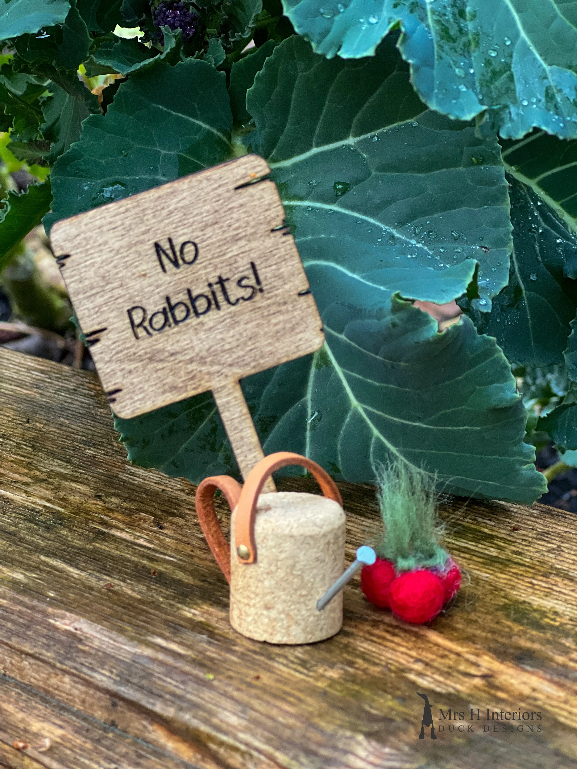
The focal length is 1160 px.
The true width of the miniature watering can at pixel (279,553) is 3.2 centimeters.
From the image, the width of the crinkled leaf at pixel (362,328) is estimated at 10.6 centimeters.
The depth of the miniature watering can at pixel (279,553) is 24.3 centimeters.
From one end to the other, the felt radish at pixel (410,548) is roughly 3.6 centimeters.
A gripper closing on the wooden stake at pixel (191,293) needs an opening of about 5.0 centimeters.
